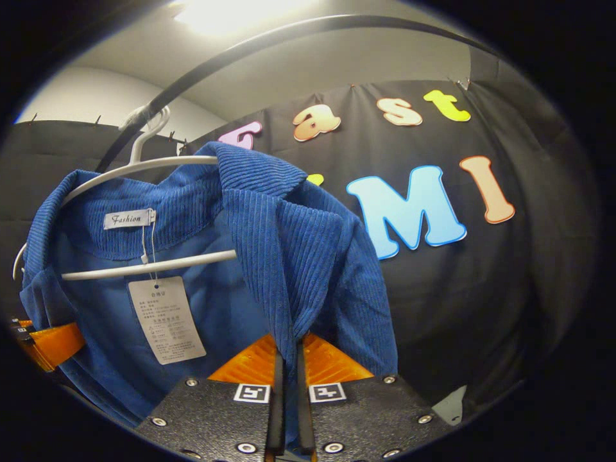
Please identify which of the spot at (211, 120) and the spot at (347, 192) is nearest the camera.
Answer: Looks like the spot at (347, 192).
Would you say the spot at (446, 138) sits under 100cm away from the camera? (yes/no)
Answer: Yes
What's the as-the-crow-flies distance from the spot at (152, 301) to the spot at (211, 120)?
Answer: Close to 251.6cm.
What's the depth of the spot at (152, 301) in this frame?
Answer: Looks like 12.5cm.
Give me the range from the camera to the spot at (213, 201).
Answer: Roughly 16.8cm.
